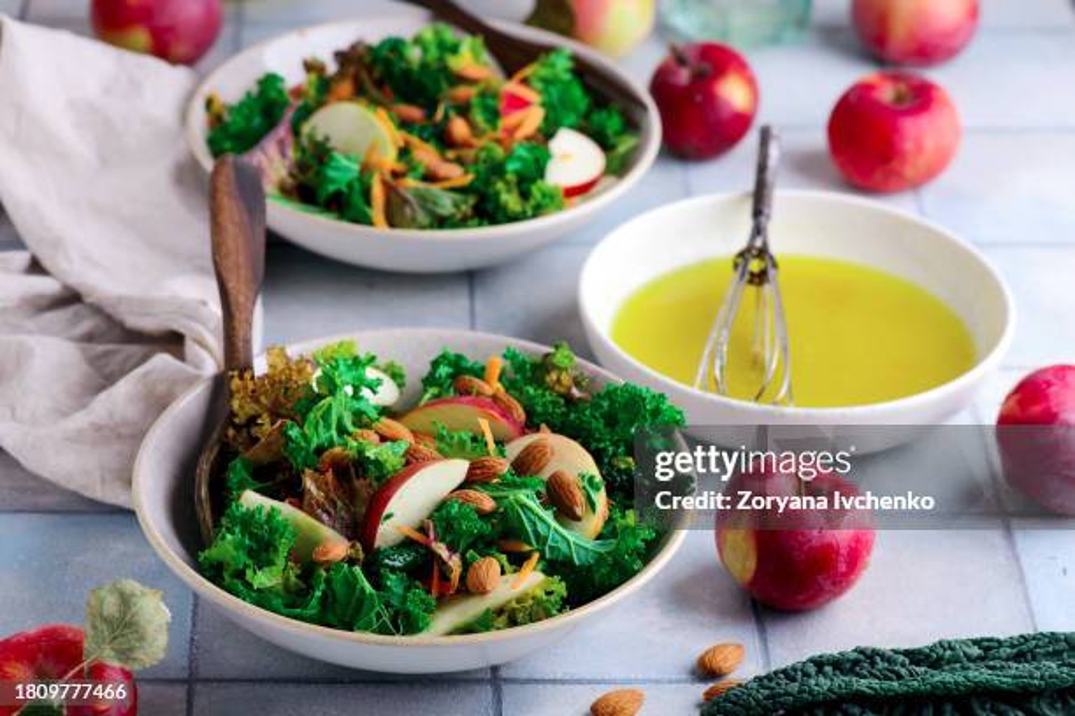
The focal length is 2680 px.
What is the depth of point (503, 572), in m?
1.107
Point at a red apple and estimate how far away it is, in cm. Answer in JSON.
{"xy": [794, 543], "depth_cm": 116.3}
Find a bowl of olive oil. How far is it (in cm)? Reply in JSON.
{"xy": [836, 304], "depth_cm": 137.5}
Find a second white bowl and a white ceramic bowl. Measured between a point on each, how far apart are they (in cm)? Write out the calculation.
Second white bowl: pixel (798, 237), depth ≈ 141.2 cm
White ceramic bowl: pixel (324, 641), depth ≈ 108.4 cm
Gap in the image plane ≈ 28.6 cm
Depth gap = 141.2 - 108.4 = 32.8 cm
Straight-line distance = sqrt(gap in the image plane^2 + depth gap^2) = sqrt(28.6^2 + 32.8^2) = 43.5 cm
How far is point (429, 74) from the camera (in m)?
1.433
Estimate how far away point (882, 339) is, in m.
1.345
